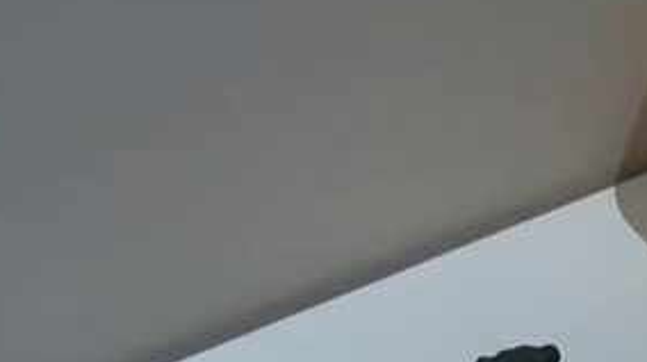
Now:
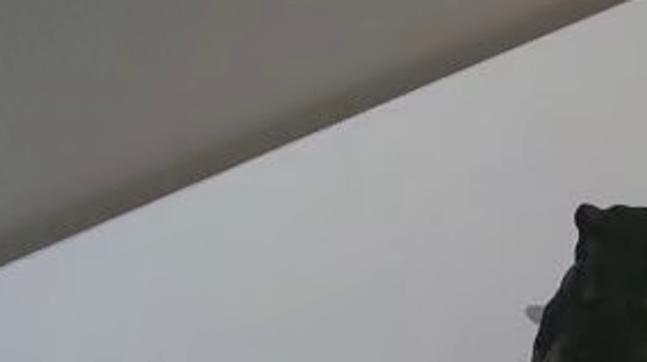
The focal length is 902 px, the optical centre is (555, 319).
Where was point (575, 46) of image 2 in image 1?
[537, 233]
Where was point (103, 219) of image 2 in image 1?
[171, 361]
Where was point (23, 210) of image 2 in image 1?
[115, 352]
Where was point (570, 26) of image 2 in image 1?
[537, 218]
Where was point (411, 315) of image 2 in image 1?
out of view
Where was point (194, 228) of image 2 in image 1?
out of view
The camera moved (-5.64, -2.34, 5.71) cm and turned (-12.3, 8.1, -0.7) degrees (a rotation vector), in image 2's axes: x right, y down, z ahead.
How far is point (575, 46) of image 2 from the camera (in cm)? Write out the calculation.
Same point in image 1: (537, 233)
Lens distortion: small
With the camera's turn undone = (537, 233) rotated by (12.3, -8.1, 0.7) degrees = (406, 26)
Shift in x = 406 - 575 = -169 px
Pixels from centre = 406 - 555 = -149 px
Depth = (focal length * move right - pixels from centre * move ahead) / shift = (902 * (-5.64) - (-149) * 5.71) / (-169) = (-5087.28 - (-850.79)) / (-169) = -4236.49 / (-169) = 25.1 cm
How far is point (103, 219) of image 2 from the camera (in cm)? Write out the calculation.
Same point in image 1: (171, 361)
Lens distortion: small
With the camera's turn undone = (171, 361) rotated by (12.3, -8.1, 0.7) degrees = (3, 155)
Shift in x = 3 - 103 = -100 px
Pixels from centre = 3 - 555 = -552 px
Depth = (focal length * move right - pixels from centre * move ahead) / shift = (902 * (-5.64) - (-552) * 5.71) / (-100) = (-5087.28 - (-3151.92)) / (-100) = -1935.36 / (-100) = 19.4 cm
